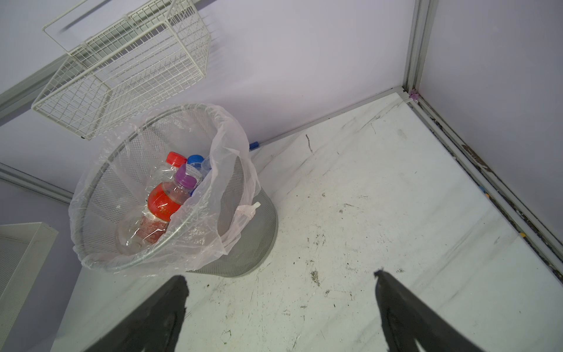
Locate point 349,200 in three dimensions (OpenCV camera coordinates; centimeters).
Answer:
(16.5, 6.5, 45.5)

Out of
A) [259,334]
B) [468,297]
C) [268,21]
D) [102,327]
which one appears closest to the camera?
[468,297]

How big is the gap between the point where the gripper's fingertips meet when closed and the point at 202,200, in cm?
15.3

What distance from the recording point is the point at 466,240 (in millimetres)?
347

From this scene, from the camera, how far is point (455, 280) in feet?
1.072

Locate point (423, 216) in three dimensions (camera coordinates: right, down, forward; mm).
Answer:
(286, 85, 388)

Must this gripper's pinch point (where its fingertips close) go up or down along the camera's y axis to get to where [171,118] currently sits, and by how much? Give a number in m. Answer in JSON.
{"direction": "up", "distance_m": 0.142}

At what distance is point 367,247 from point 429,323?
373mm

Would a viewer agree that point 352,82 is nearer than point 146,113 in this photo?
No

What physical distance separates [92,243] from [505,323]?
0.598m

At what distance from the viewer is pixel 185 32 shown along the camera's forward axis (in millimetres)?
404

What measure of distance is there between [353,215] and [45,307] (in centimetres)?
89.2

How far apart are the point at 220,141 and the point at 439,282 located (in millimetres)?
413

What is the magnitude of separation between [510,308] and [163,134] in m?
0.636

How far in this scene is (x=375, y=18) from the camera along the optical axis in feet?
1.477

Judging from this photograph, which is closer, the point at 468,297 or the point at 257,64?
the point at 468,297

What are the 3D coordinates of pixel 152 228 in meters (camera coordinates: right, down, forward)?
(-0.203, 0.087, 0.317)

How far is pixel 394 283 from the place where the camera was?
80 millimetres

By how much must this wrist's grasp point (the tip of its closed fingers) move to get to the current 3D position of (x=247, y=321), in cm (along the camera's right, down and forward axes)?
(-6.3, 23.9, 30.9)

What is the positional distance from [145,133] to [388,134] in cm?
55.3

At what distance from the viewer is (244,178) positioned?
1.028 feet

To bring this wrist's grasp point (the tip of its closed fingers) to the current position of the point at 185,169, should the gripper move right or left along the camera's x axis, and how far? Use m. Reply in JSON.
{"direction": "left", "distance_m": 0.127}

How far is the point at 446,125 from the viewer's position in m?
0.511

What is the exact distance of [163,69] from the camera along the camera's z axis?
17.67 inches

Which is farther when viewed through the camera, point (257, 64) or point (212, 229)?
point (257, 64)

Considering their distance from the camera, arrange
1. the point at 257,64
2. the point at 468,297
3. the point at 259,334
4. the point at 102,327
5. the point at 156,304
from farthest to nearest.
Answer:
the point at 102,327, the point at 257,64, the point at 259,334, the point at 468,297, the point at 156,304

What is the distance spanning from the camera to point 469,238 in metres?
0.346
